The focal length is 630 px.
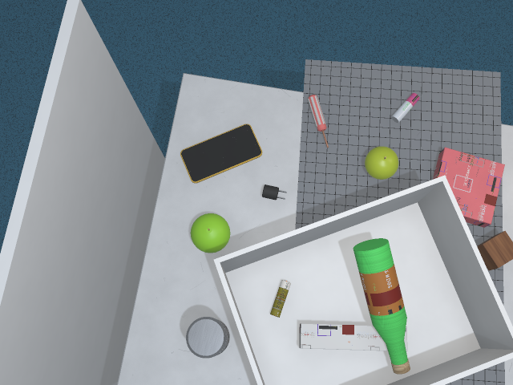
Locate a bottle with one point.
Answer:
(384, 297)

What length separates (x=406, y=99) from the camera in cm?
122.0

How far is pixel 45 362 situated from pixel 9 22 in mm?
1364

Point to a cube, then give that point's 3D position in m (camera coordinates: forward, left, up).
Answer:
(496,250), at (1.117, -0.427, -0.103)

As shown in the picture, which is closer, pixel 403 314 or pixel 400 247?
pixel 403 314

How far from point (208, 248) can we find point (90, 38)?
43.2cm

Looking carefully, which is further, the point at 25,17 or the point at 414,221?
the point at 25,17

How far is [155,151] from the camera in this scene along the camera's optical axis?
182.0 cm

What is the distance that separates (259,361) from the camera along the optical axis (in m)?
1.12

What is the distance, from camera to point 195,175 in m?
1.20

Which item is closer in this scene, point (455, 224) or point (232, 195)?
point (455, 224)

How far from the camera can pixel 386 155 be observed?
3.772ft

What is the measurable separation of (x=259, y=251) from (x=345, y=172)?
0.884 ft

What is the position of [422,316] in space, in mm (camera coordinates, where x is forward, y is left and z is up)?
(1137, -300, -224)

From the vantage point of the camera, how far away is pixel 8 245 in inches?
37.46

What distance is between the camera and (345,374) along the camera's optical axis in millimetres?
1115

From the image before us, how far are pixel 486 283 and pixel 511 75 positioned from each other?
4.203ft

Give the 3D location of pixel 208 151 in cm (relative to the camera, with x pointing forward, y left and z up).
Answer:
(120.5, 9.3, 7.8)

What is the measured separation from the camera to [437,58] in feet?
6.80
